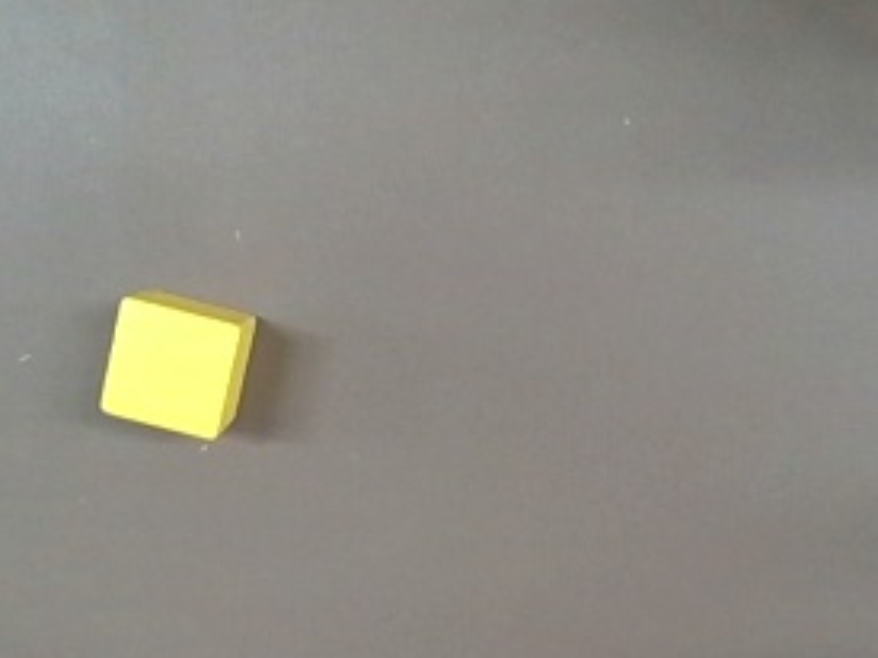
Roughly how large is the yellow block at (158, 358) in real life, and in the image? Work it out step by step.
Actual span: about 5.3 cm
Endpoints: (113, 348), (241, 378)
Span in pixels = sqrt((241 - 113)^2 + (378 - 348)^2) = 131 px
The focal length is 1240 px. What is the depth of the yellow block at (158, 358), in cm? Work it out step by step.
Depth = focal length * actual span / span in pixels = 1240 * 5.3 / 131 = 50.2 cm
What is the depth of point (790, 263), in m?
0.535
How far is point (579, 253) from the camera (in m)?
0.537
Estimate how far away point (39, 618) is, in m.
0.582
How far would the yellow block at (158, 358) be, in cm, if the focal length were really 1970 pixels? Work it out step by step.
Depth = focal length * actual span / span in pixels = 1970 * 5.3 / 131 = 79.7 cm
